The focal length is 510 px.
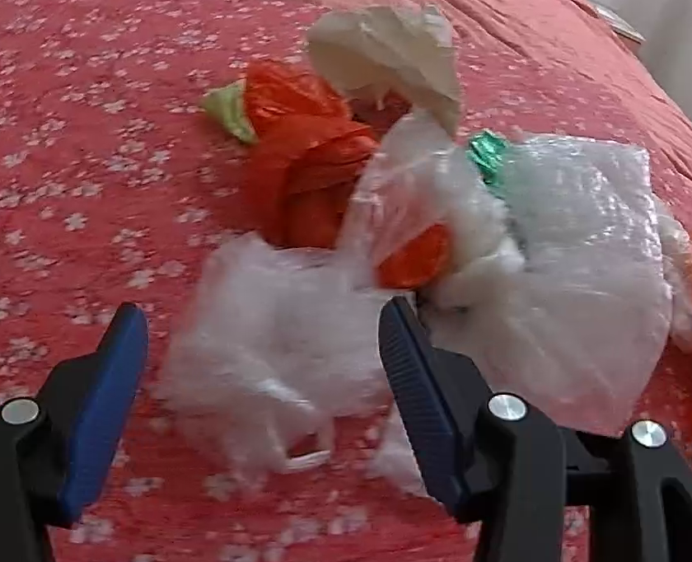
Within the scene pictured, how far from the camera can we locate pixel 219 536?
147mm

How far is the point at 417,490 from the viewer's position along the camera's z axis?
0.169 metres

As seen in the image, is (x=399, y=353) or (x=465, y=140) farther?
(x=465, y=140)

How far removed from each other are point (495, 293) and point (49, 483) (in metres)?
0.175

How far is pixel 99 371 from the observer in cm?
8.6

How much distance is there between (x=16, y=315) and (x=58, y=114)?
0.134 meters

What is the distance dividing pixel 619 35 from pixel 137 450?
283.7 centimetres

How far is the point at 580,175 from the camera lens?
0.226 metres

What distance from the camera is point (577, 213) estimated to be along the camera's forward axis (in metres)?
0.218

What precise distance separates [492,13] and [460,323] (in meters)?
1.615

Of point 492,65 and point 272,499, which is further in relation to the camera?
point 492,65

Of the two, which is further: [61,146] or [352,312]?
[61,146]

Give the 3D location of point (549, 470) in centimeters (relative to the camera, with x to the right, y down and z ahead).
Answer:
(3.1, 2.9, 6.9)

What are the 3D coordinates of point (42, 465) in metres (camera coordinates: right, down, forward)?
(-0.044, 0.031, 0.065)

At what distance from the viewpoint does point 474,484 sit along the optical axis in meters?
0.073

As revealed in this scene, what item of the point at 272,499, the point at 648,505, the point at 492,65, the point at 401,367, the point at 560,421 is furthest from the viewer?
the point at 492,65

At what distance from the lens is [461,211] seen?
20.9cm

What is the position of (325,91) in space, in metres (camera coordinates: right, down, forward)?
(-0.009, -0.100, 0.257)

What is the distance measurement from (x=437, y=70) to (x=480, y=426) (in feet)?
0.837

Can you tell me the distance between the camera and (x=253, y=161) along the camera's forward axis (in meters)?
0.221

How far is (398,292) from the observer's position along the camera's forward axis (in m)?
0.200

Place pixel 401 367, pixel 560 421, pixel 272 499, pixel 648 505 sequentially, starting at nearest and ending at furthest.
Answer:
pixel 648 505
pixel 401 367
pixel 272 499
pixel 560 421

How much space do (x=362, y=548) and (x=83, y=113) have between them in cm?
25.6
